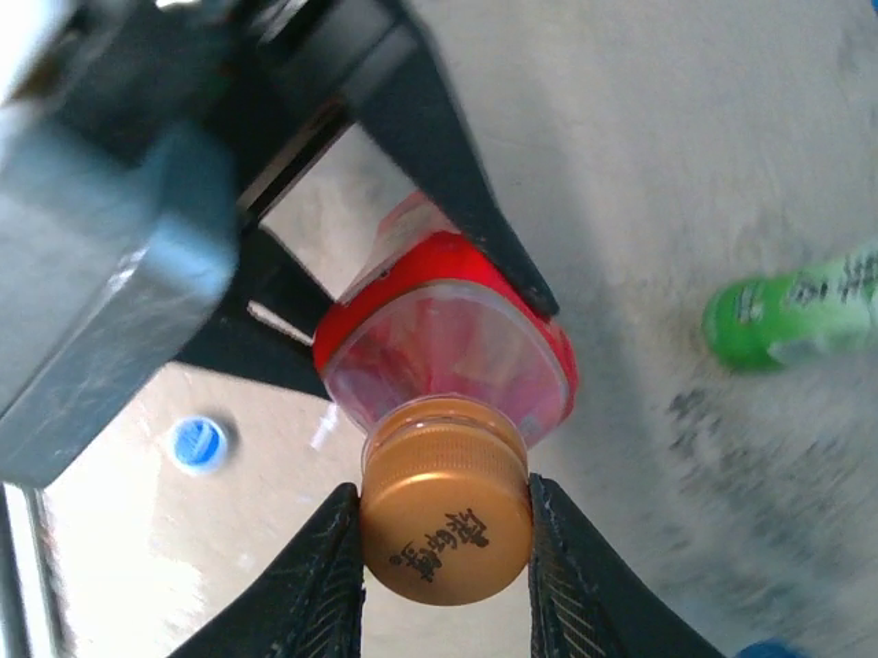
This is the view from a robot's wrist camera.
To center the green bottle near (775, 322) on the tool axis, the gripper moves 19.9 centimeters to the right and 7.5 centimeters down.
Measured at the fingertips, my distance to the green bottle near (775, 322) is 30.6 centimeters.
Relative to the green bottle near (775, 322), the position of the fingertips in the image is lower.
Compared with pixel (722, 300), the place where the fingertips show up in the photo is lower.
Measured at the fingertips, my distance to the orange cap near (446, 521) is 1.1 centimeters.
